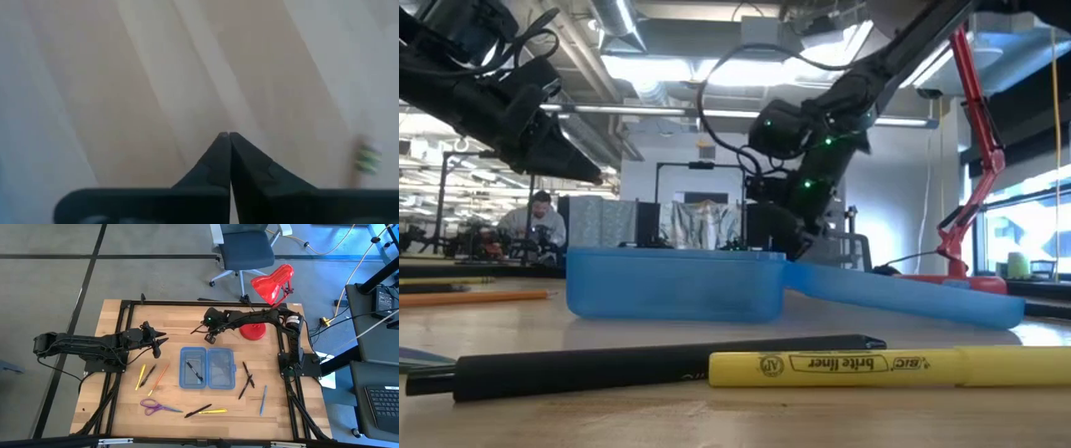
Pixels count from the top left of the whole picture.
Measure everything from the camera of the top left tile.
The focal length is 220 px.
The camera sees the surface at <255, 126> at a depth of 13 cm.
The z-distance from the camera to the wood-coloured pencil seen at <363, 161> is 13 cm.
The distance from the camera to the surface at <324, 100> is 14 cm.
